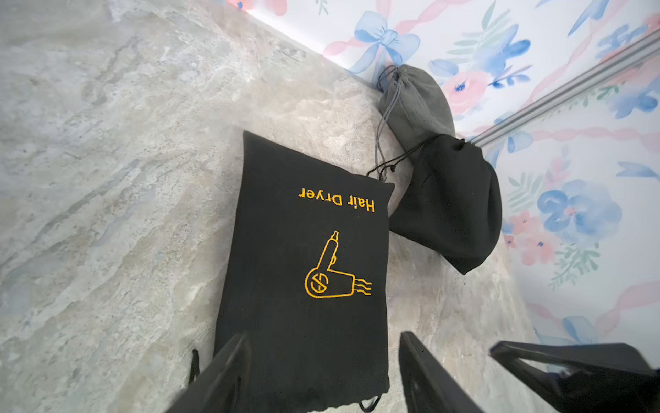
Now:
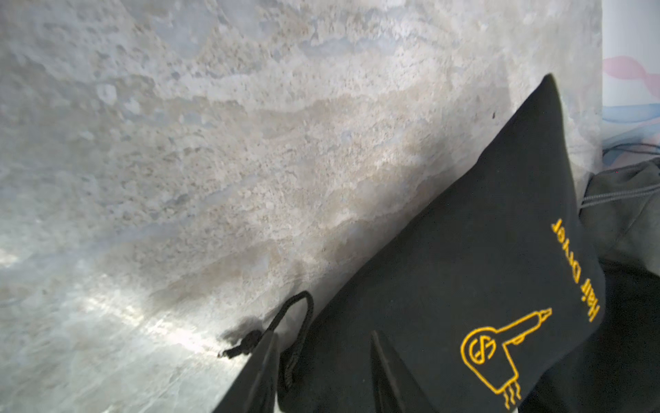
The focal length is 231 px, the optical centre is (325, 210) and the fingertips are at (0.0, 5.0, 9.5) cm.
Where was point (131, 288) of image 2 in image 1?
out of view
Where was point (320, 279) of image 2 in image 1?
[207, 334]
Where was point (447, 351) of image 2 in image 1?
[300, 304]
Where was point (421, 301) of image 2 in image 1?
[262, 293]
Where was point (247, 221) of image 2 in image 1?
[128, 348]
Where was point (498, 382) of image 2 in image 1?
[347, 289]
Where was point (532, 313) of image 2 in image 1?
[327, 241]
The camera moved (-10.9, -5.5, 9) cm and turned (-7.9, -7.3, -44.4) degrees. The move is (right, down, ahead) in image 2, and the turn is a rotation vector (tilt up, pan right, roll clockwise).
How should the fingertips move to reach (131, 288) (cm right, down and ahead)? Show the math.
In image 1: out of view, so can't triangulate
Estimated depth ≈ 9.4 cm
Right of the camera ≈ -7.9 cm
Down from the camera ≈ 3.0 cm
From the fingertips = (right, down, depth) − fingertips = (-7.9, 3.0, 9.4) − (0.0, 5.0, 9.5) = (-7.9, -2.0, -0.1) cm
Between the fingers? no
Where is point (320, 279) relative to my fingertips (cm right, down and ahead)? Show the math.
In image 1: (207, 334)
Lens distortion: small
With the camera's turn undone = (207, 334) rotated by (7.9, 7.3, 44.4) degrees = (207, 198)
Shift in x = 207 − 320 = -113 px
Pixels from centre = 207 − 325 = -118 px
Depth = (focal length × move right − pixels from centre × move ahead) / shift = (231 × (-10.9) − (-118) × 9) / (-113) = (-2517.9 − (-1062)) / (-113) = -1455.9 / (-113) = 12.9 cm
Right of the camera ≈ -0.3 cm
Down from the camera ≈ 3.6 cm
From the fingertips = (right, down, depth) − fingertips = (-0.3, 3.6, 12.9) − (0.0, 5.0, 9.5) = (-0.3, -1.4, 3.4) cm
Between the fingers? no
